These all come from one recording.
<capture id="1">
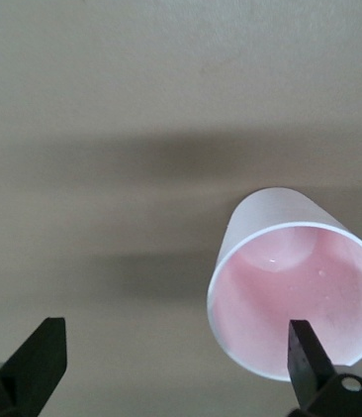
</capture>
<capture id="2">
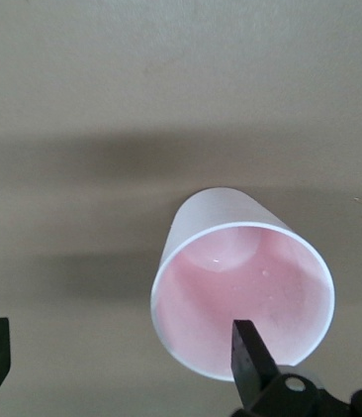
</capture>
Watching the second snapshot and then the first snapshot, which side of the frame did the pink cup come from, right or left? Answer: Left
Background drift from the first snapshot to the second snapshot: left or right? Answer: Left
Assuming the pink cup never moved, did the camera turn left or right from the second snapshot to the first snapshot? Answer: Left
